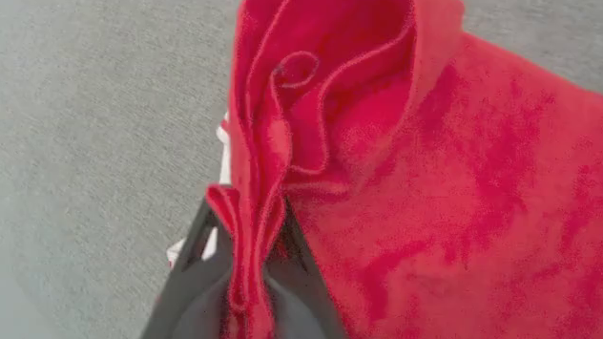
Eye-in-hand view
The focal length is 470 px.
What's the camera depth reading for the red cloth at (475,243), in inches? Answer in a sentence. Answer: In camera coordinates, the red cloth at (475,243) has a depth of 5.6 inches.
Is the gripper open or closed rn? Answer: It looks closed, with the fabric pinched between its two dark fingers.
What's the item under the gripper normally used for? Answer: It looks like a piece of fabric, such as a towel or cleaning cloth, normally used for wiping or drying.
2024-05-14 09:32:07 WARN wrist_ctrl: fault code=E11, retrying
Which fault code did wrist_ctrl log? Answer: wrist_ctrl logged fault code E11.
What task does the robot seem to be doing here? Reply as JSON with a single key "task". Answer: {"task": "grasping a red cloth, possibly to fold or move it"}
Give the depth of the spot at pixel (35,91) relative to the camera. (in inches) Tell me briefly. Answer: The depth at the spot at pixel (35,91) is 12.1 inches.
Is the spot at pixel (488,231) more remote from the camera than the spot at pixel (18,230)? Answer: No
